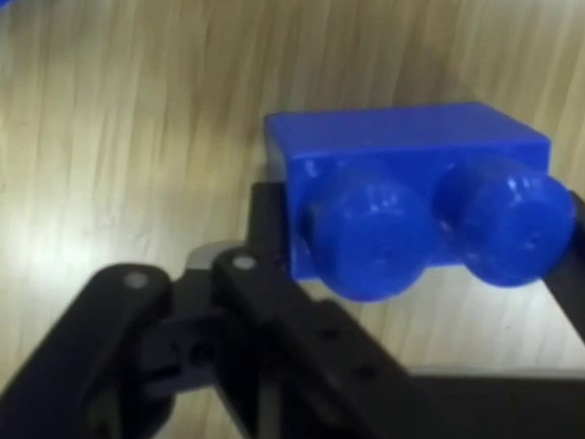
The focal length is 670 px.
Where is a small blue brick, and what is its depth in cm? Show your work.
Position in the image: (422, 190)
Opposite edges: (287, 208), (568, 193)
Apparent size = sqrt((568 - 287)**2 + (208 - 193)**2) = 281 px
Real size ~ 5.9 cm
Depth = focal length * real size / apparent size = 670 * 5.9 / 281 = 14.1 cm
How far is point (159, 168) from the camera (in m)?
0.181
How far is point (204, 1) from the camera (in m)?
0.171
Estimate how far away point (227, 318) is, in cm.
11.5
